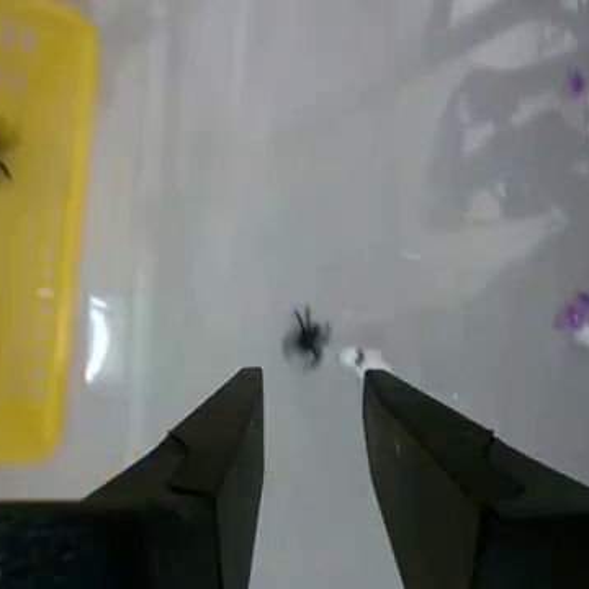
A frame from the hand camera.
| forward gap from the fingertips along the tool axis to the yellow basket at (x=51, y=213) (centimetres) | 9.4 |
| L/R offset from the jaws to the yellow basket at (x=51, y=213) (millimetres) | 89 left |
